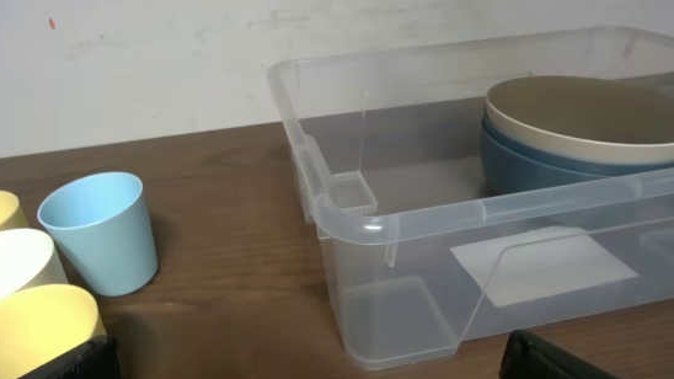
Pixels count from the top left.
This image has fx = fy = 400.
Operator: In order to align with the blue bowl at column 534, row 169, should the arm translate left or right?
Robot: Right.
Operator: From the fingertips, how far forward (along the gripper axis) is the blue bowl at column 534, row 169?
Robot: About 241 mm.
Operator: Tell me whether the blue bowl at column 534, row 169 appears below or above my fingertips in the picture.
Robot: Above.
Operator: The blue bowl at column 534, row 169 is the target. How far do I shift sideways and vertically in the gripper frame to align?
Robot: Right: 192 mm, down: 40 mm.
